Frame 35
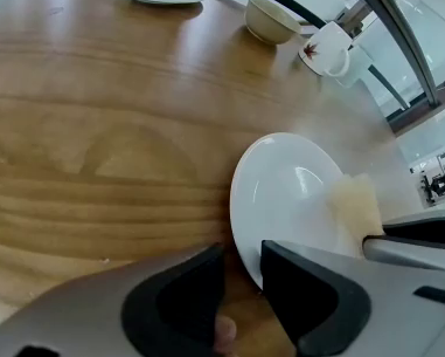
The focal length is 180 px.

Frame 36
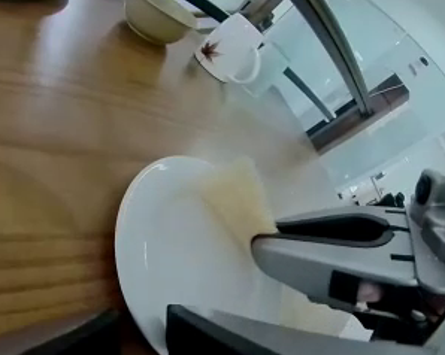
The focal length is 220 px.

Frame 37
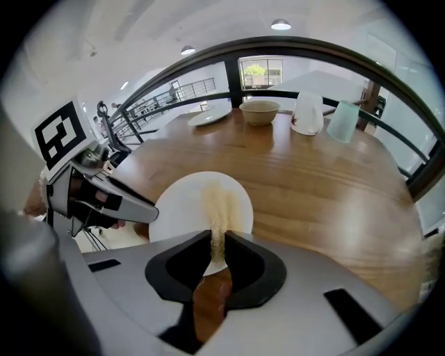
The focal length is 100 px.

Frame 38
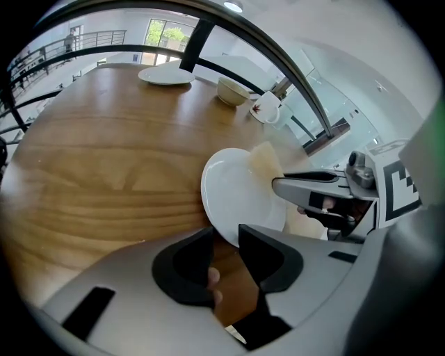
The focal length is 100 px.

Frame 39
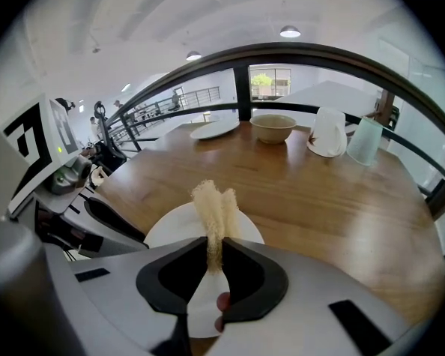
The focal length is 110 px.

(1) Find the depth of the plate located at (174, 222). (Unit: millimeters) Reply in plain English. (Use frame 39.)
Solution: 141 millimeters, roughly.
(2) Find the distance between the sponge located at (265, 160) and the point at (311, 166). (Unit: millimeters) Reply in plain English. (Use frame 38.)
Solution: Looks like 502 millimeters.
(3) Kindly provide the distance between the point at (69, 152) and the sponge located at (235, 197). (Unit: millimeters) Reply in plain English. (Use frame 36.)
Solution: They're about 119 millimeters apart.
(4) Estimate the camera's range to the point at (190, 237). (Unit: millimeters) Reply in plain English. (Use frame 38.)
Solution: I'd say 71 millimeters.
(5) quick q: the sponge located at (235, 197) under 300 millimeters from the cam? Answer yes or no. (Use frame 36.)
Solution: Yes
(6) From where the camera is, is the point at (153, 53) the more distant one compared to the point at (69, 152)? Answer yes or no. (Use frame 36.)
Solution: Yes
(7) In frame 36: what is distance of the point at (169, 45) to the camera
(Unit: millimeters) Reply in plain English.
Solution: It's about 319 millimeters away.
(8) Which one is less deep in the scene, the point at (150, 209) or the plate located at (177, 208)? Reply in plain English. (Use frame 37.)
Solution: The point at (150, 209) is closer to the camera.
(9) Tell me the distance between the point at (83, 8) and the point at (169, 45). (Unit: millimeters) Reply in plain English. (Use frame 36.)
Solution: 136 millimeters
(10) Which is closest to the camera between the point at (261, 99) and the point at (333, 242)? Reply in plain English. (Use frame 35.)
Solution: The closer one is the point at (333, 242).
